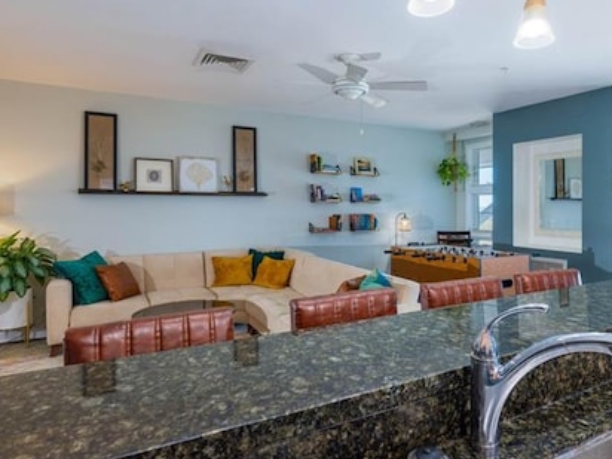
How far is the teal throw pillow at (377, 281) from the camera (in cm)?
302.3
